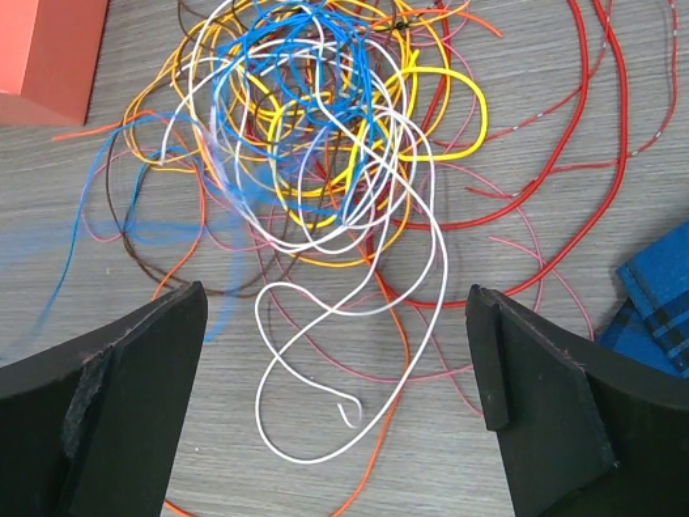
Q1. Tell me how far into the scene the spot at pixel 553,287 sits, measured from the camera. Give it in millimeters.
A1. 273 mm.

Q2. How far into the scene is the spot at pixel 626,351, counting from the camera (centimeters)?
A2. 24 cm.

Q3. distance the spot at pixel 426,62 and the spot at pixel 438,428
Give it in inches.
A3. 8 in.

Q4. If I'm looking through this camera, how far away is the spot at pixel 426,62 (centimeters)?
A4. 31 cm.

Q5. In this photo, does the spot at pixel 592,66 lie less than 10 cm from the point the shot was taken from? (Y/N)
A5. N.

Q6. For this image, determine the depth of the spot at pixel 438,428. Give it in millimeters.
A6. 285 mm.

